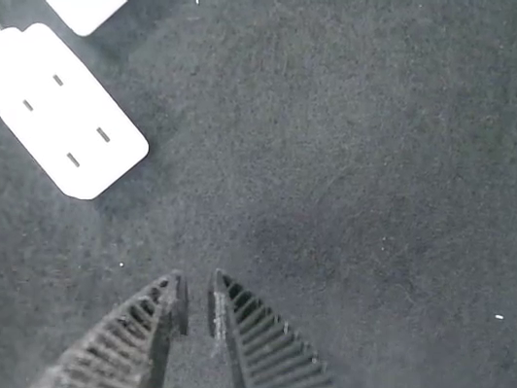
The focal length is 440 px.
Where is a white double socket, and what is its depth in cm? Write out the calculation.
Location: (60, 112)
Edges: (4, 122), (79, 59)
Size in pixels = √((79 - 4)² + (122 - 59)²) = 98 px
Real size ≈ 3.1 cm
Distance = focal length × real size / size in pixels = 440 × 3.1 / 98 = 13.9 cm
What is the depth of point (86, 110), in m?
0.137
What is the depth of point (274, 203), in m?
0.156
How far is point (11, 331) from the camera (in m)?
0.157
